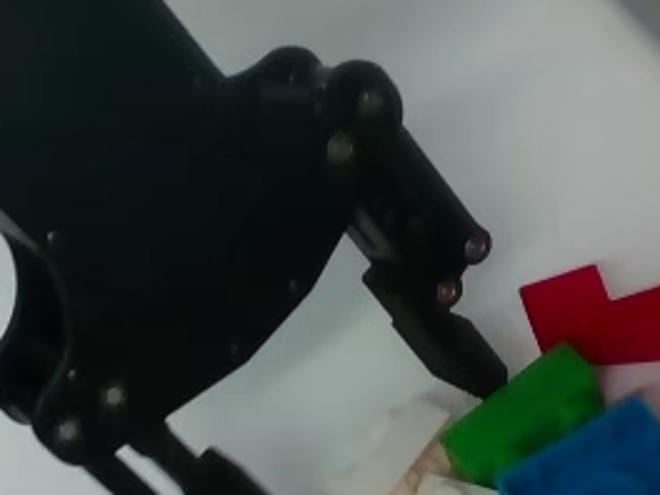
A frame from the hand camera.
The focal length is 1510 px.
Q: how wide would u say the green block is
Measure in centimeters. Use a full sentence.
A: The width across the green block works out to 1.4 centimetres.
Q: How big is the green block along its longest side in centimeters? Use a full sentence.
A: At its longest, the green block measures roughly 3.2 centimetres.
